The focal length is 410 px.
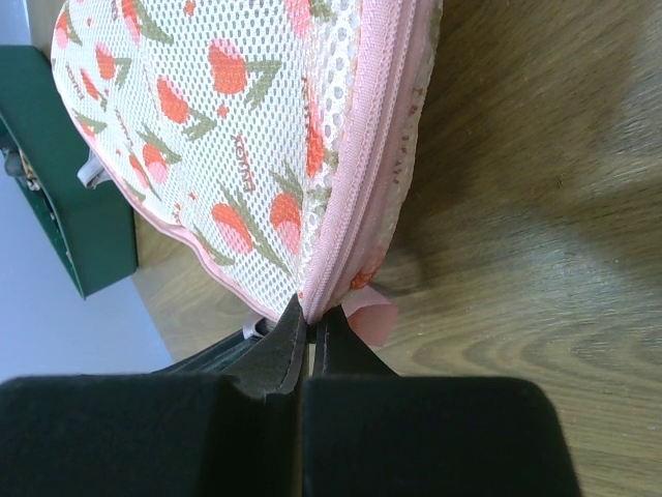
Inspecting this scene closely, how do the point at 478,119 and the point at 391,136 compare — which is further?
the point at 478,119

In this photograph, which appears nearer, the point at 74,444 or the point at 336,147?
the point at 74,444

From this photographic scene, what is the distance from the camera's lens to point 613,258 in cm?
12.6

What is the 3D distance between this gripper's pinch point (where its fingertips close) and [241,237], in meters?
0.045

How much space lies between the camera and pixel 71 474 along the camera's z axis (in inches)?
1.15

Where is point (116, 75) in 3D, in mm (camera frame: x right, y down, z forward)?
(-111, -89, 204)

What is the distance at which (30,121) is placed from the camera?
0.459 meters

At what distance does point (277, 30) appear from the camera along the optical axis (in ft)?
0.394

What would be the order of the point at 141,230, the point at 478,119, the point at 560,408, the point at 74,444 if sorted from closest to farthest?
the point at 74,444 < the point at 478,119 < the point at 560,408 < the point at 141,230

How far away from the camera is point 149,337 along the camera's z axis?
0.736 m

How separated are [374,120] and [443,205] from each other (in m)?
0.083

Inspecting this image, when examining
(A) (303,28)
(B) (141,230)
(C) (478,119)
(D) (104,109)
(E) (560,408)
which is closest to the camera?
(A) (303,28)

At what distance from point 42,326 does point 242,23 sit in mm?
717

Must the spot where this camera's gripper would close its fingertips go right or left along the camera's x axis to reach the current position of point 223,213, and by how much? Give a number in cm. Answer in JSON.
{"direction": "left", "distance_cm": 4.1}

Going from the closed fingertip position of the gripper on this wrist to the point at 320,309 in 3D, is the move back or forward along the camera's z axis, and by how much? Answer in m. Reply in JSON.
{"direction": "back", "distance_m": 0.033}

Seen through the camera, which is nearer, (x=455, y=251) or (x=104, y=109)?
(x=455, y=251)

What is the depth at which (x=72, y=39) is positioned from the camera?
0.232 metres

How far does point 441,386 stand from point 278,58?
116 millimetres

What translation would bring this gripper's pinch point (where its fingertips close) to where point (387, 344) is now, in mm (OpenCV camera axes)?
(36, 33, 81)

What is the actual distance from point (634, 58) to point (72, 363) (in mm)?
797

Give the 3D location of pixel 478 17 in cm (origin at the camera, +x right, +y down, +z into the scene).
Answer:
(4.6, -7.4, 12.8)

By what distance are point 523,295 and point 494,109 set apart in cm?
7.0

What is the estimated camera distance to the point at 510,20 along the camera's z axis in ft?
0.399

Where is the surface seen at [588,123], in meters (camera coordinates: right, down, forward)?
(0.074, -0.037, 0.117)

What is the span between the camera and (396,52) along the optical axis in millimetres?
87

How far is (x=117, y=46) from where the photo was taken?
0.193 metres

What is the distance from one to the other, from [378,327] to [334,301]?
69mm
